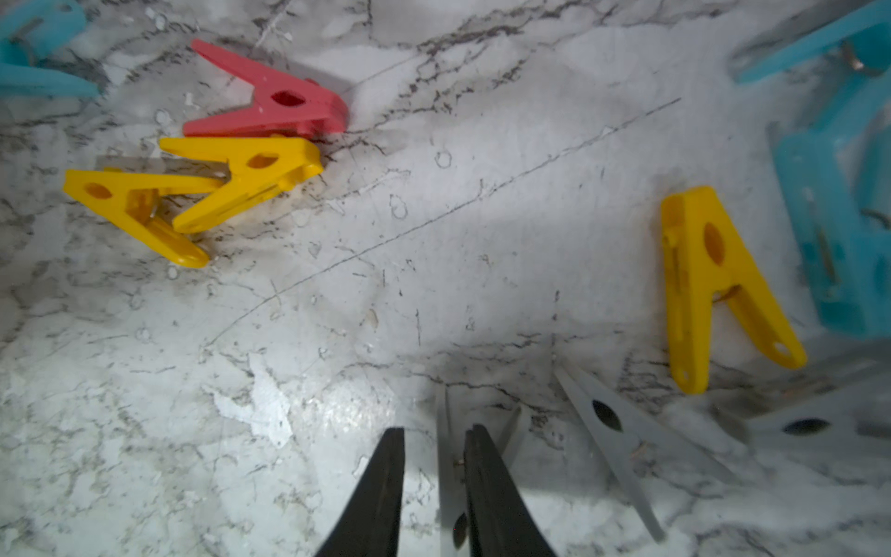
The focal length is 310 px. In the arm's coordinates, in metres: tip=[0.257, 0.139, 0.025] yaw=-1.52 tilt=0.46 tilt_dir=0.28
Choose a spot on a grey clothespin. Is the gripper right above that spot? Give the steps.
Grey clothespin: at (447, 430)
Where the gripper would land: (440, 423)
Error right in the image ~ 0.002 m
Error up in the image ~ -0.002 m
Image right, in the arm's axes = (cos(yaw), sin(yaw)) = (cos(-1.52), sin(-1.52)) = (0.051, -0.999)
Image up, in the arm's axes = (-sin(yaw), cos(yaw)) = (0.999, 0.051)
Move = error right * image right + error up * image up = 0.002 * (0.051, -0.999) + (-0.002) * (0.999, 0.051) = (-0.002, -0.002) m
Goal = tip + move = (0.257, 0.139) + (-0.002, -0.002) = (0.255, 0.137) m
Distance to move = sqrt((-0.002)**2 + (-0.002)**2) = 0.003 m
Lined up (within 0.02 m)? 0.003 < 0.02, so yes
